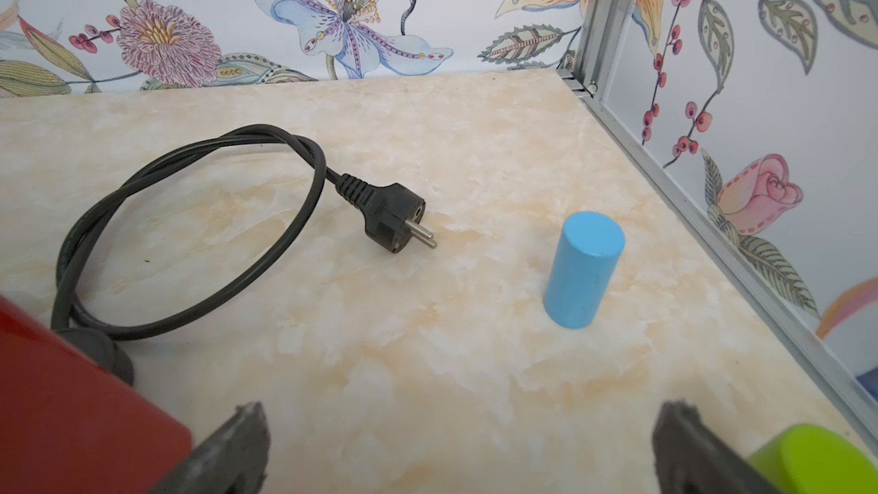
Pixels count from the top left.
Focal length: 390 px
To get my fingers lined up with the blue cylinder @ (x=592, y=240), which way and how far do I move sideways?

The off-center distance of the blue cylinder @ (x=592, y=240) from the gripper centerline is 6.2 cm to the right.

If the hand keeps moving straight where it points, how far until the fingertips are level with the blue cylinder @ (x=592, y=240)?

Along the gripper's pointing direction, the blue cylinder @ (x=592, y=240) lies ahead of the fingertips by 10.1 cm.

